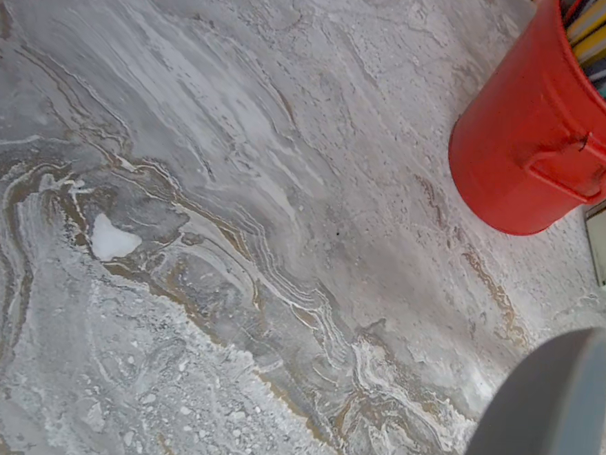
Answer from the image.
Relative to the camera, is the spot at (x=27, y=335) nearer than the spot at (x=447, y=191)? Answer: Yes
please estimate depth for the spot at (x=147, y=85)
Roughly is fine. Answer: The spot at (x=147, y=85) sits about 274 mm away.
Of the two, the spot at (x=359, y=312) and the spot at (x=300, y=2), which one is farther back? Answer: The spot at (x=300, y=2) is further.
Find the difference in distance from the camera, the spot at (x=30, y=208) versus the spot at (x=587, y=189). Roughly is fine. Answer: That's about 35 mm.
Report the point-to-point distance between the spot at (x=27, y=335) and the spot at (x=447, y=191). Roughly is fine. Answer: roughly 215 mm
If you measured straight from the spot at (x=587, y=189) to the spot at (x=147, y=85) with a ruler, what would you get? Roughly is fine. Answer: It's about 228 mm.
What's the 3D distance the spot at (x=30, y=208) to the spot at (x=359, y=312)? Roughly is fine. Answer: Just about 152 mm.
